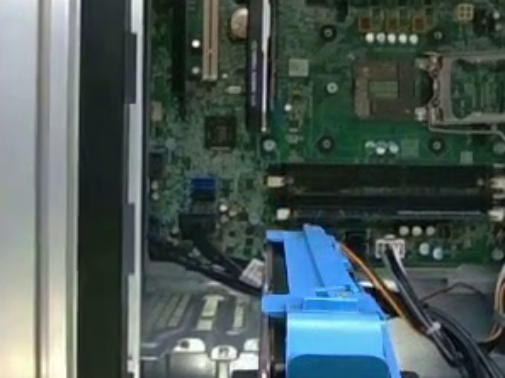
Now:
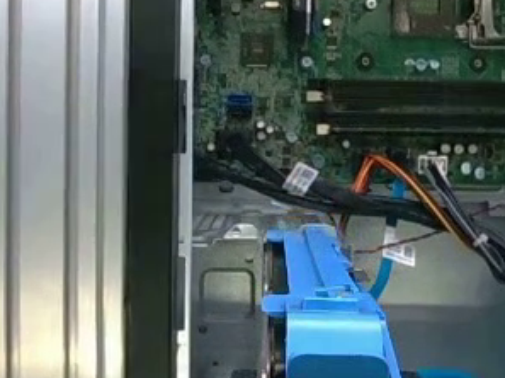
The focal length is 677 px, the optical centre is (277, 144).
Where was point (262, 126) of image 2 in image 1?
[225, 210]
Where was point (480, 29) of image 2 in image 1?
[438, 113]
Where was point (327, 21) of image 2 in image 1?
[289, 105]
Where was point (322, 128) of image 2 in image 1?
[282, 213]
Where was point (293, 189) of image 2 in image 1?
[249, 281]
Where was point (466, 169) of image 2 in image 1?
[425, 249]
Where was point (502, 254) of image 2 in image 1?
[453, 342]
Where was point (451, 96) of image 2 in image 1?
[410, 178]
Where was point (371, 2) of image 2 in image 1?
[332, 86]
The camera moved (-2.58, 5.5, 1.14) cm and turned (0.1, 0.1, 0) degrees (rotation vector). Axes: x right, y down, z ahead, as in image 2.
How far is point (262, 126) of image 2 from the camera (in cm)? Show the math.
Same point in image 1: (225, 210)
Lens distortion: small
With the camera's turn undone = (225, 210) rotated by (-0.1, -0.1, 0) degrees = (224, 211)
Shift in y = 211 - 126 = 85 px
Pixels from centre = 211 - 144 = 67 px
Depth = (focal length * move down - pixels from centre * move ahead) / shift = (677 * 5.5 - 67 * 1.14) / 85 = (3723.5 - 76.38) / 85 = 3647.12 / 85 = 42.9 cm
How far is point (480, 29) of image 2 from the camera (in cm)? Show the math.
Same point in image 1: (438, 113)
Lens distortion: small
With the camera's turn undone = (438, 113) rotated by (-0.1, -0.1, 0) degrees = (437, 114)
Shift in y = 114 - 29 = 85 px
Pixels from centre = 114 - 144 = -30 px
Depth = (focal length * move down - pixels from centre * move ahead) / shift = (677 * 5.5 - (-30) * 1.14) / 85 = (3723.5 - (-34.2)) / 85 = 3757.7 / 85 = 44.2 cm
